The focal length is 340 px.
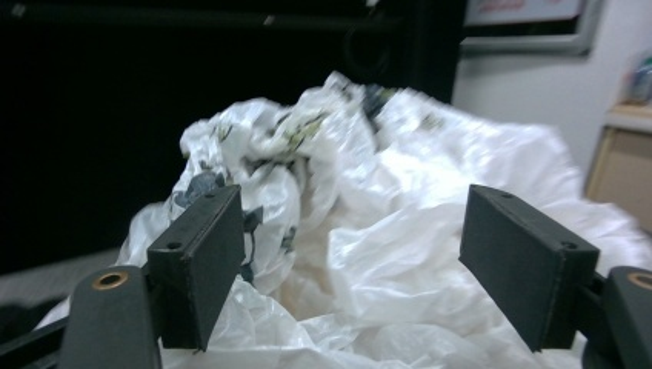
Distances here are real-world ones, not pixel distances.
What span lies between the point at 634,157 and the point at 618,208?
0.662ft

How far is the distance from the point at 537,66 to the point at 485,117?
0.315 meters

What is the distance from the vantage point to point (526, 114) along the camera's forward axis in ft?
4.780

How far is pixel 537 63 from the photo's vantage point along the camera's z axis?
1.381 metres

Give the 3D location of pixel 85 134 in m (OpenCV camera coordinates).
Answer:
(-0.836, -0.173, 1.156)

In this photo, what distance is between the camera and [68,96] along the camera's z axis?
108.8cm

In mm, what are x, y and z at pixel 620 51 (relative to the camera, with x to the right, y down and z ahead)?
(1021, -459, 1149)

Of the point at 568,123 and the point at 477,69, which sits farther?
the point at 477,69

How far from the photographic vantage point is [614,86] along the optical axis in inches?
46.38

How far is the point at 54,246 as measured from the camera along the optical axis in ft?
4.139

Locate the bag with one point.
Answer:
[362,231]

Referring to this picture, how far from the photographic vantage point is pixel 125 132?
120.9 centimetres

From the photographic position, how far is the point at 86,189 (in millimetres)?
1227

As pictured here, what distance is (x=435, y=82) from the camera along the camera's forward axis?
1531 mm

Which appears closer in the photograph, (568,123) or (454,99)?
(568,123)

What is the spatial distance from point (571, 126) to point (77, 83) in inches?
71.08

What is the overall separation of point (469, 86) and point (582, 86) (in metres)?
0.497
